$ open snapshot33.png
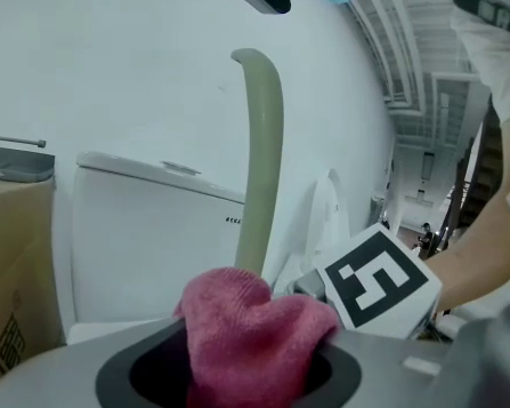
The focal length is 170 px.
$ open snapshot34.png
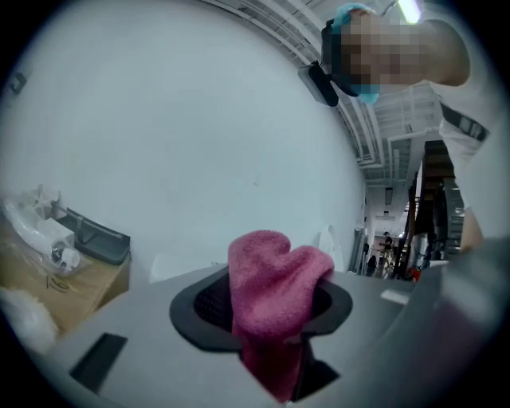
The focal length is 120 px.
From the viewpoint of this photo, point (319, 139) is 93.9 centimeters away.
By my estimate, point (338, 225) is 115.4 centimeters from the camera.
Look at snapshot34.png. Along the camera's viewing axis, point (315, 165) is 86.4 centimeters out.
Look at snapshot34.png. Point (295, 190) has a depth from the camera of 71.3 centimeters.
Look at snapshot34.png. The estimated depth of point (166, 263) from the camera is 23.4 centimeters.
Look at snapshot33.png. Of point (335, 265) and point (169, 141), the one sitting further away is point (169, 141).
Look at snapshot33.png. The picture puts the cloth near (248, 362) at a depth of 5.8 centimeters.
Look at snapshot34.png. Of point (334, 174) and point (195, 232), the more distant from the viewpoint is point (334, 174).
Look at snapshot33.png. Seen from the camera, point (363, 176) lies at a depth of 157.8 centimeters.
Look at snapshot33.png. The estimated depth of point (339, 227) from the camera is 104.4 centimeters.
